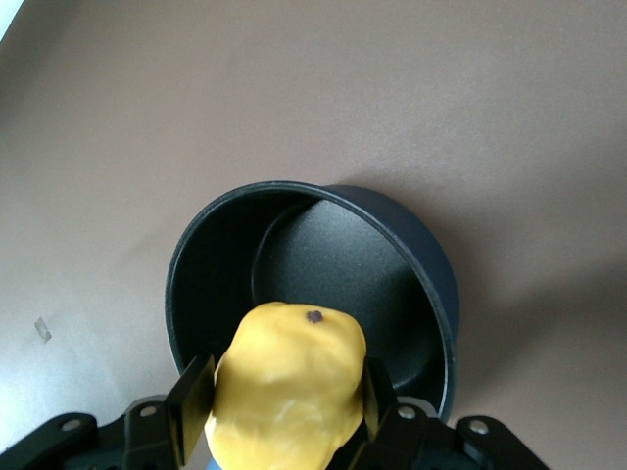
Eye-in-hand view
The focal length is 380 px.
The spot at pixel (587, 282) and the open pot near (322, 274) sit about 6.1 in from each other.
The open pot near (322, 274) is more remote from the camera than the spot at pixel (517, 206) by 2.0 in.
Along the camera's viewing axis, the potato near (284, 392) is 5.3 in out.
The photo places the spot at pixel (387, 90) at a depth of 9.2 in.
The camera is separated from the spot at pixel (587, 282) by 8.0 in.
